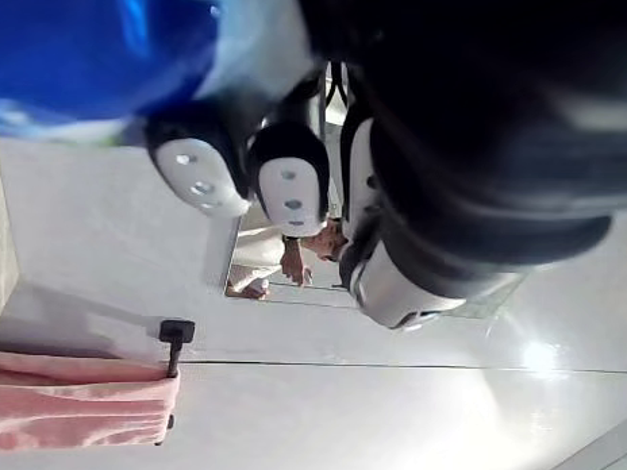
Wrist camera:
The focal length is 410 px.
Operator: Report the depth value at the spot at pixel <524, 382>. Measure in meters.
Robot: The spot at pixel <524, 382> sits about 1.204 meters away.
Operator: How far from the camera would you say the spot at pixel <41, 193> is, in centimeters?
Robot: Roughly 58.3 centimeters from the viewpoint.
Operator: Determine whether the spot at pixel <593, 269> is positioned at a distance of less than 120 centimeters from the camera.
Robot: Yes.
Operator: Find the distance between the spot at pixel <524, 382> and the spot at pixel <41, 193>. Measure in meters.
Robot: My estimate is 1.287 meters.
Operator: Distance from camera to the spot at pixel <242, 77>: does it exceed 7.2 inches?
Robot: No.
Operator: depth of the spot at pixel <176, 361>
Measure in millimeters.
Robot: Maybe 793 millimeters.
